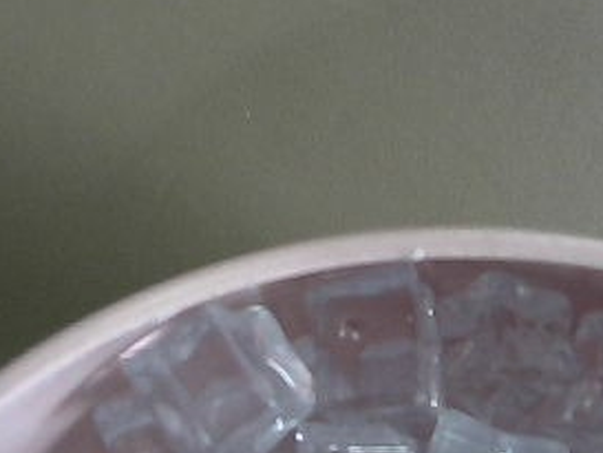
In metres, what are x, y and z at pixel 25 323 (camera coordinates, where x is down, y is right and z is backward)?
(0.022, -0.062, -0.233)

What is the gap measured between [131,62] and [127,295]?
5.2 cm

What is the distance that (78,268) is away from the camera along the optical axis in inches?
9.07

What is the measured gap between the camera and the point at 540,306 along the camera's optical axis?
0.576ft

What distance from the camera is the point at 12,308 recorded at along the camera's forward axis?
232 mm

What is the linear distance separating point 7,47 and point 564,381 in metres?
0.136

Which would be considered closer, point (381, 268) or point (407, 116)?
point (381, 268)

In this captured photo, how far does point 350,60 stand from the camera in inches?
8.71

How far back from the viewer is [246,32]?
0.726 feet

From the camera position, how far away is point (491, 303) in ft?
0.579

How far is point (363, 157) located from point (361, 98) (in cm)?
1.3

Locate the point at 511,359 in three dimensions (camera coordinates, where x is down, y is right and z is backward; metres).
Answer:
(0.023, 0.037, -0.178)

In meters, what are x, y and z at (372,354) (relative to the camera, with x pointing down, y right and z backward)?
(0.022, 0.012, -0.177)

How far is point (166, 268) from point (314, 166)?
4.0 centimetres

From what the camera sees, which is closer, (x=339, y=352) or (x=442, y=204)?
(x=339, y=352)

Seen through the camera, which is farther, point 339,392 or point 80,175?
point 80,175

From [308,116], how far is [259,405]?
74 mm

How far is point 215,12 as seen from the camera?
0.221 meters

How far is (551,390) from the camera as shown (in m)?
0.177

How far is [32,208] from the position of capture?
0.751 feet
